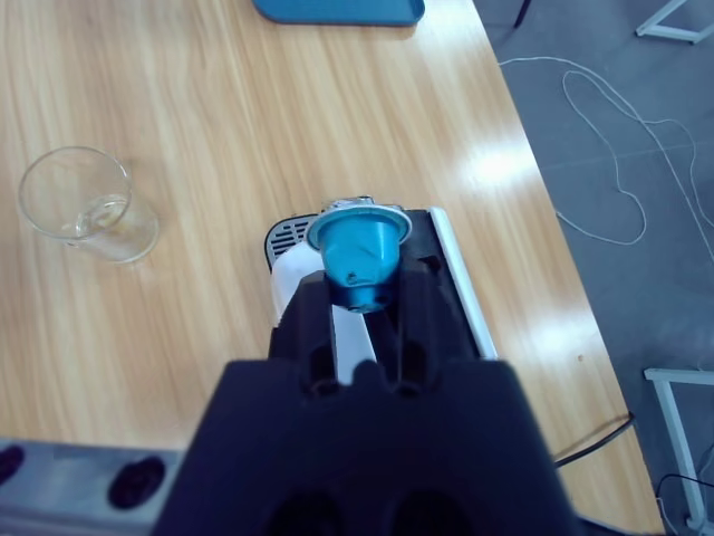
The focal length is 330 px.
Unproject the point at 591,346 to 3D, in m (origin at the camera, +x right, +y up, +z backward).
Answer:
(0.311, -0.087, -0.454)

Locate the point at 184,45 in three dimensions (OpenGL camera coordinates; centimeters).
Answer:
(-20.3, 26.7, -36.5)

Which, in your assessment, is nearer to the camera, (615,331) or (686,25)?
(615,331)

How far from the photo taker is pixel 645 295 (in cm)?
159.8

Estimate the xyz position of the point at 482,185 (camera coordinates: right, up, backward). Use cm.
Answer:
(15.9, 13.3, -45.2)

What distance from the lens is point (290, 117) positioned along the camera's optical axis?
38.8 centimetres

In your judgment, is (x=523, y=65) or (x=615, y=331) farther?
(x=523, y=65)

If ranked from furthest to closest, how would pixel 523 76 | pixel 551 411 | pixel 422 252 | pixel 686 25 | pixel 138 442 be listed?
pixel 686 25, pixel 523 76, pixel 551 411, pixel 138 442, pixel 422 252

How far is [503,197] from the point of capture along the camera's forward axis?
0.46m

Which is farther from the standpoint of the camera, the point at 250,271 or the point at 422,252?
the point at 250,271

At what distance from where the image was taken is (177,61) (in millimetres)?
359

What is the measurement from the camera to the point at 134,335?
299mm

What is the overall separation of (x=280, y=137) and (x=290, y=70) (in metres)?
0.09

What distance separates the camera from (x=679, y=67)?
2.13m

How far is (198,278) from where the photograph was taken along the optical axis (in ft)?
1.06

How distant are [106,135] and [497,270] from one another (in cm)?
46.1

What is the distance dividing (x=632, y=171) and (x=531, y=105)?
67.9 centimetres

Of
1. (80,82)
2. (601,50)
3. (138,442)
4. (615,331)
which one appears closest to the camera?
(138,442)

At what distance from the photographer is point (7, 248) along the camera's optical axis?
28.1 cm

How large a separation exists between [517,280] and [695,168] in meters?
2.45

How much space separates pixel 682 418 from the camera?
4.917 feet

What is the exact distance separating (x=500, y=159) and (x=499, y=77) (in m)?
0.14

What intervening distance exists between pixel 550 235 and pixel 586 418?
24.9cm
